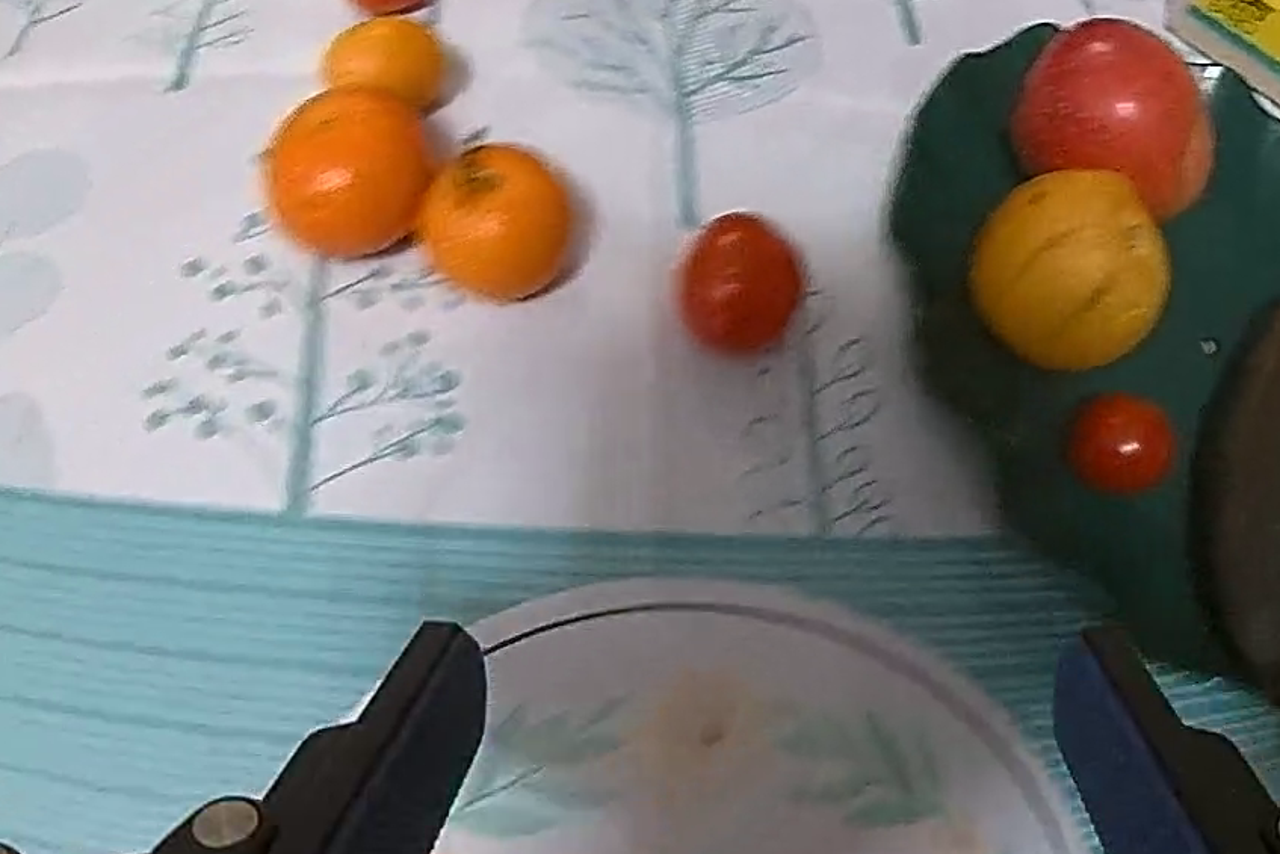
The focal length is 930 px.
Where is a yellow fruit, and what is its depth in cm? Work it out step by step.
Position in the image: (1070, 268)
Opposite edges: (1019, 186), (1119, 358)
Size in pixels = √((1119 − 1019)² + (358 − 186)²) = 199 px
Actual size ≈ 5.2 cm
Distance = focal length × actual size / size in pixels = 930 × 5.2 / 199 = 24.3 cm
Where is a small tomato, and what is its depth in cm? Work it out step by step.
Position in the image: (1123, 442)
Opposite edges: (1110, 494), (1134, 397)
Size in pixels = √((1134 − 1110)² + (494 − 397)²) = 100 px
Actual size ≈ 2.7 cm
Distance = focal length × actual size / size in pixels = 930 × 2.7 / 100 = 25.1 cm
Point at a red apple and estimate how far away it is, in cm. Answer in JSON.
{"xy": [1113, 112], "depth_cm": 24.2}
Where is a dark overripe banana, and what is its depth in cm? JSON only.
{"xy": [1271, 495], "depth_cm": 22.4}
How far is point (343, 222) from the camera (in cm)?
20.9
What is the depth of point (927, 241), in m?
0.25
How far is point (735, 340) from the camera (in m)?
0.23
